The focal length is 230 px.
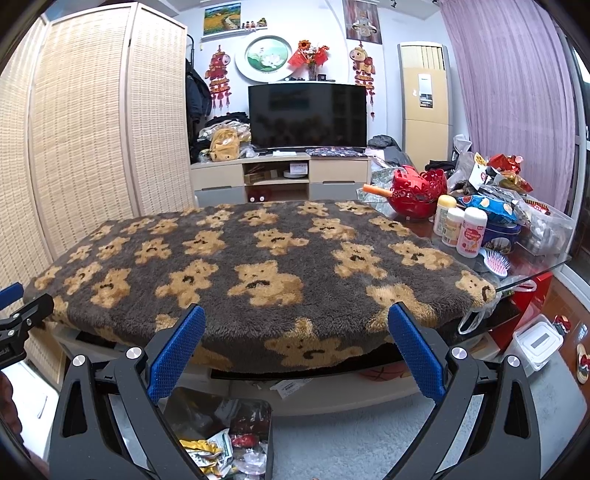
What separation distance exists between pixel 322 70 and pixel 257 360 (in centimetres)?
234.2

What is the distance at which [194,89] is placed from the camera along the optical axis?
157.7cm

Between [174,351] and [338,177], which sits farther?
[338,177]

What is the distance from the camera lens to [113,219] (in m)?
0.75

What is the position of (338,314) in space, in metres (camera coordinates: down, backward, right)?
(0.093, -0.284, 0.058)

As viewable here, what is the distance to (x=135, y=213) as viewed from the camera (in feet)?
2.72

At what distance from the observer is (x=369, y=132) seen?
1998mm

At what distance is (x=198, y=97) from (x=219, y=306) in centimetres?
207.3

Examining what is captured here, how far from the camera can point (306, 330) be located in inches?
10.76

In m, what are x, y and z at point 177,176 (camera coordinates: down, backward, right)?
(-0.368, -1.113, -0.651)

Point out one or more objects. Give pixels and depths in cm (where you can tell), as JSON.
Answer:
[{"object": "pink hairbrush", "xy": [496, 262]}, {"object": "red basket", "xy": [415, 194], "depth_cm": 56.2}, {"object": "white lidded box", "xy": [537, 343]}]

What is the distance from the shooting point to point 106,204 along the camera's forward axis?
0.71m

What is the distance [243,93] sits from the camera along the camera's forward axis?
1807 mm

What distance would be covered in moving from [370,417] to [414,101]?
220.2 centimetres

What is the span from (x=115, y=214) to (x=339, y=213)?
91.1 cm

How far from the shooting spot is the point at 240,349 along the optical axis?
0.28 metres

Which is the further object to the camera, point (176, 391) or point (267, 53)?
point (267, 53)

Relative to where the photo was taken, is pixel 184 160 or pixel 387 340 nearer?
pixel 387 340
